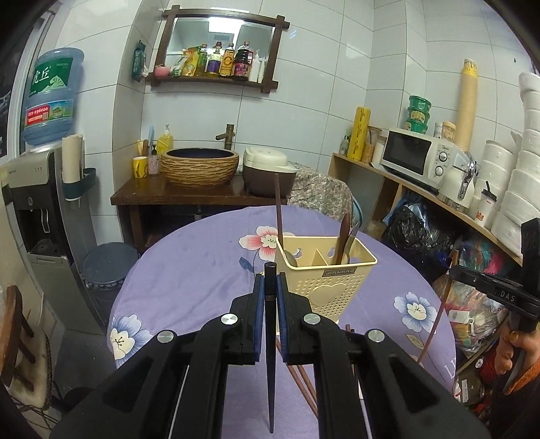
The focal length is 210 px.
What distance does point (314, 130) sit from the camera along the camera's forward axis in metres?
1.266

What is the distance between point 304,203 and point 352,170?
29.63 inches

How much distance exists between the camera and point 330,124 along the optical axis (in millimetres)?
1268

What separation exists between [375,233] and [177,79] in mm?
1464

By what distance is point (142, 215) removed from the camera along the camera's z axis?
80.9 centimetres

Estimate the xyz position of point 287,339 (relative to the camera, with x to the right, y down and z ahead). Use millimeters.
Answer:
(6, 41, 67)

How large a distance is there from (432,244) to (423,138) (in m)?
0.525

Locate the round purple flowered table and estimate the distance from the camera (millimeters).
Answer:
(203,263), 436 millimeters

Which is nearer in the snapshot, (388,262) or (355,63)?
(388,262)

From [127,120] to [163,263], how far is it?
0.818 metres

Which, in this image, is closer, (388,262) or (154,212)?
(388,262)

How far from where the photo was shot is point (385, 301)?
407 millimetres

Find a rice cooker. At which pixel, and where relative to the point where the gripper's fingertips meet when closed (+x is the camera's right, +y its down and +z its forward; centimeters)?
(268, 176), offset (-0.7, -23.9, 68.7)

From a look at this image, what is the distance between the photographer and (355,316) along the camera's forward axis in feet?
1.187

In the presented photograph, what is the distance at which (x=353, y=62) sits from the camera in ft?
3.460

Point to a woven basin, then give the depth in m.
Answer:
(200, 167), 0.778 m

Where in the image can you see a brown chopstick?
(278, 209)

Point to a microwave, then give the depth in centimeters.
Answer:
(417, 157), 81.3 centimeters

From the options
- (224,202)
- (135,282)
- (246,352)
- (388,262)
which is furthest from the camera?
(224,202)

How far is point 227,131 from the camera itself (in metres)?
1.045

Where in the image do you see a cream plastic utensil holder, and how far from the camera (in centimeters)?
(329, 275), 25.6 centimeters

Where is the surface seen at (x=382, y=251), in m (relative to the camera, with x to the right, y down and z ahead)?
(0.365, 0.080, 0.602)

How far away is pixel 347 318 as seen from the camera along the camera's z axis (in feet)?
1.171
